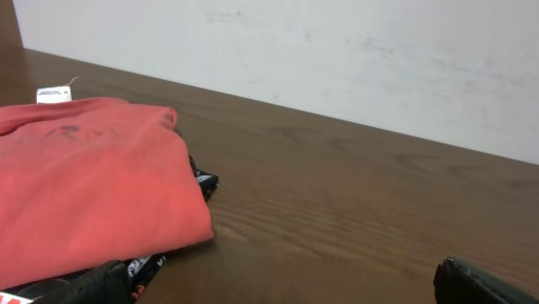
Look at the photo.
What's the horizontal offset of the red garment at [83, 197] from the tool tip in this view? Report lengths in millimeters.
left: 143 millimeters
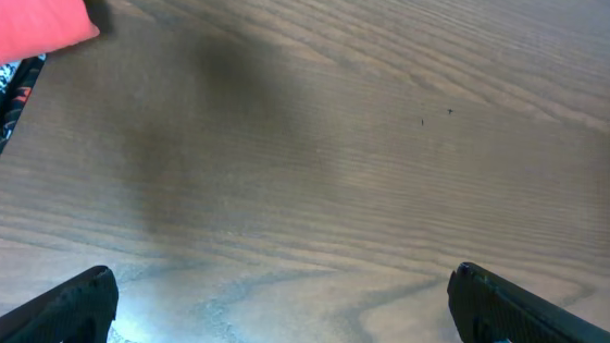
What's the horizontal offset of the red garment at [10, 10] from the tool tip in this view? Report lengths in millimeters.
left: 153 millimeters
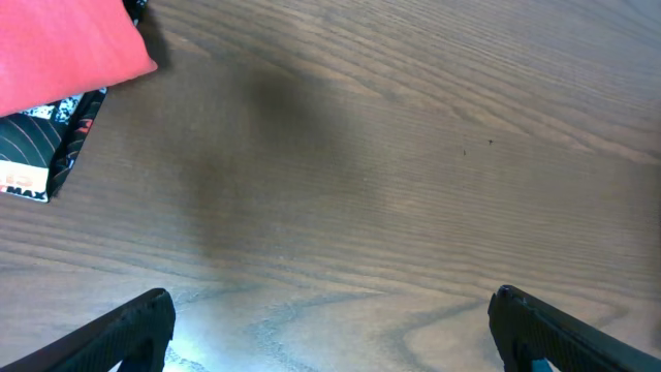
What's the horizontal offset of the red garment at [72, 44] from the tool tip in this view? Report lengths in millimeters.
left: 152 millimeters
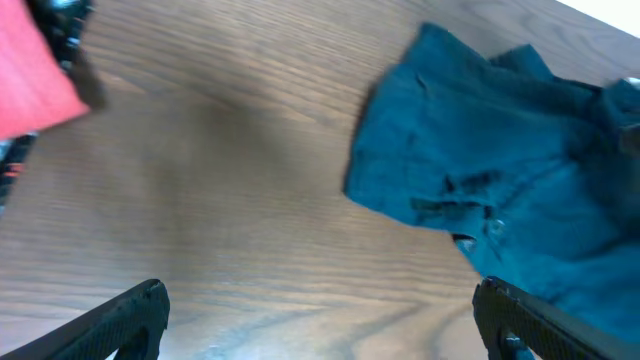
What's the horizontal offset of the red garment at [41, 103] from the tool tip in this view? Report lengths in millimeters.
left: 176 millimeters
